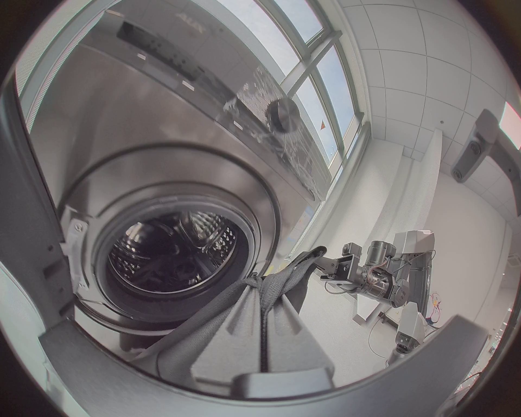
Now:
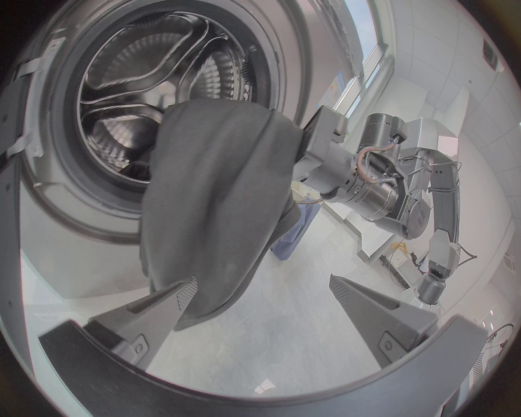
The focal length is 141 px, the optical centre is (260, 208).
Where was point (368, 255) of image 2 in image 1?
[364, 318]
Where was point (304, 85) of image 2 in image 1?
[276, 231]
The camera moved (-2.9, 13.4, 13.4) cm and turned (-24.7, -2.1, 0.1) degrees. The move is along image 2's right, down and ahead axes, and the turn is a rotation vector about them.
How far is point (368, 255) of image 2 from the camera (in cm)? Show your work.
Same point in image 1: (364, 318)
Lens distortion: too large to triangulate
Estimated depth ≈ 136.2 cm
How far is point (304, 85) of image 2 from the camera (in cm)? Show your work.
Same point in image 1: (276, 231)
Lens distortion: too large to triangulate
Estimated depth ≈ 20.1 cm
